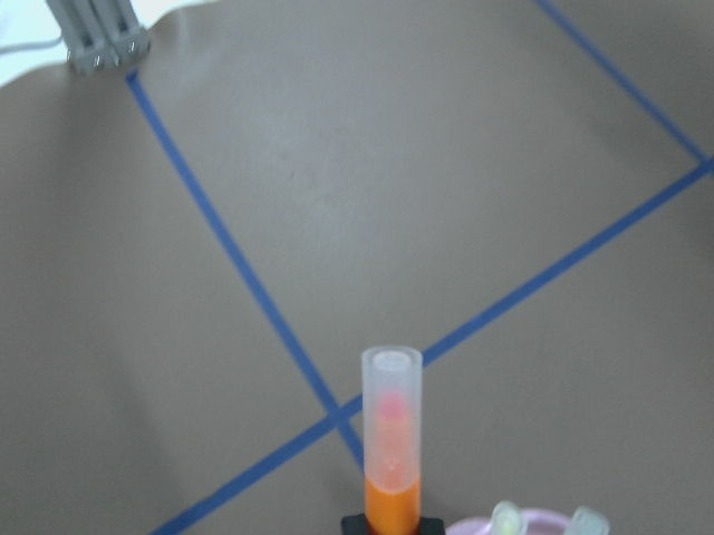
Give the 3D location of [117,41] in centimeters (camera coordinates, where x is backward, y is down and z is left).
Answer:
(-45.7, -20.2, 21.2)

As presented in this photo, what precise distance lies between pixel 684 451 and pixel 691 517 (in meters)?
0.04

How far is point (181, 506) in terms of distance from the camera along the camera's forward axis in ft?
1.09

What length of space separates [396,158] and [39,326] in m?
0.31

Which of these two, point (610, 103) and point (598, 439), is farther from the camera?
point (610, 103)

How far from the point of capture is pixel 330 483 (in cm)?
34.3

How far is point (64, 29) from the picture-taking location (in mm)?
423

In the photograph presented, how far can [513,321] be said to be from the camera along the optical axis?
39.7cm

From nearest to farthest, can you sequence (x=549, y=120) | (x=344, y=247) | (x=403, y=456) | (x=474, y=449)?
1. (x=403, y=456)
2. (x=474, y=449)
3. (x=344, y=247)
4. (x=549, y=120)

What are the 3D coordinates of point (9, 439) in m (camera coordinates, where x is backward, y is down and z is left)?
(-0.344, 0.114, 0.232)

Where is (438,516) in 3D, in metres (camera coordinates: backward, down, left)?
(-0.338, 0.161, -0.053)

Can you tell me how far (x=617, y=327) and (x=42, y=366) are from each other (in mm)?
424

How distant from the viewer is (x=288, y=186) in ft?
1.43

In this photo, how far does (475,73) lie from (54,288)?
1.356 feet

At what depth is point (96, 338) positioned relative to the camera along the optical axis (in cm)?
37.5

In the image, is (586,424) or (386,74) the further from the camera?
(386,74)

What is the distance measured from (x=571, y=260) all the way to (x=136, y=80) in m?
0.41

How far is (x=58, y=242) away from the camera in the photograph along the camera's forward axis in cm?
40.4

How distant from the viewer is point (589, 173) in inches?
18.01

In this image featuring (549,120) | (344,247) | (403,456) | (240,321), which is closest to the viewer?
(403,456)

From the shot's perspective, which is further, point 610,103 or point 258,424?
point 610,103

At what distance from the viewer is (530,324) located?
1.299 feet

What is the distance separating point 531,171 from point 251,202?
24.4 centimetres
